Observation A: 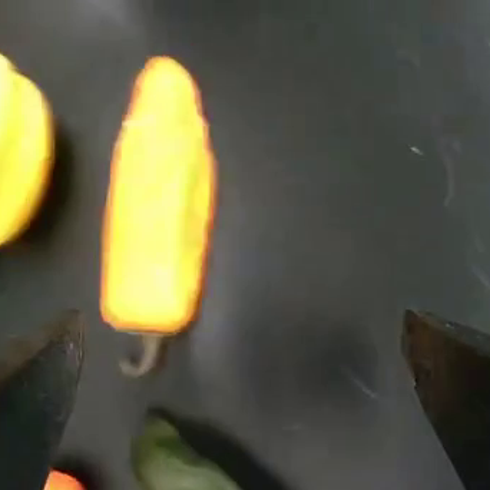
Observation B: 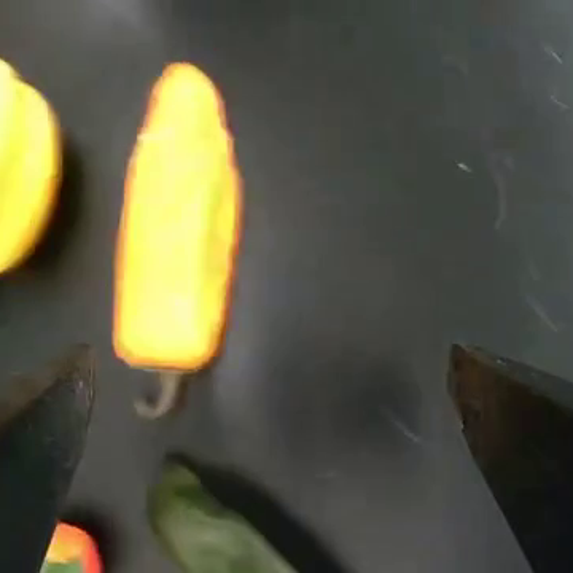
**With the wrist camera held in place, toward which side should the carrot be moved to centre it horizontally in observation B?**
right

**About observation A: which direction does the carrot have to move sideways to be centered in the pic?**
right

